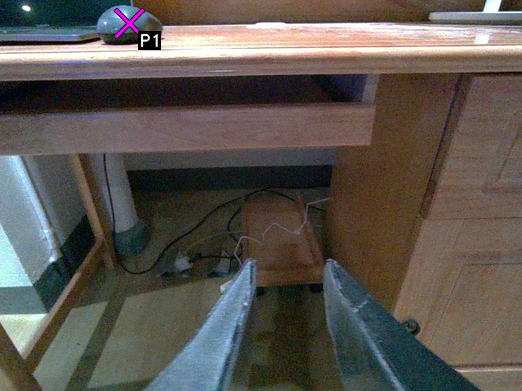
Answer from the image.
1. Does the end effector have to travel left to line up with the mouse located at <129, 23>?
yes
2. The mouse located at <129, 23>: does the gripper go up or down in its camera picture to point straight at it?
up
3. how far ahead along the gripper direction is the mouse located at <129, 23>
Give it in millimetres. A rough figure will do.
~354 mm
